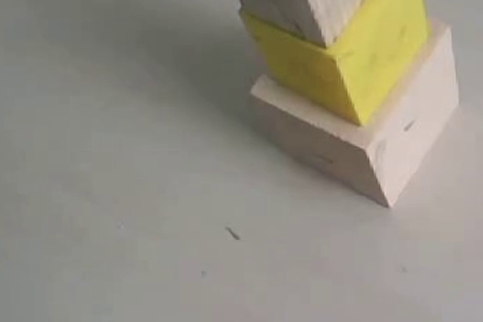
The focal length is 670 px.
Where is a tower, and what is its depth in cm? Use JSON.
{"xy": [346, 62], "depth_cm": 30.4}
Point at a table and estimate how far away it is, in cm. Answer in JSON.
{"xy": [58, 206], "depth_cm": 50.0}
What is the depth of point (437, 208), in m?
0.41
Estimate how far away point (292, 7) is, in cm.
28.2
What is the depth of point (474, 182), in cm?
40.6
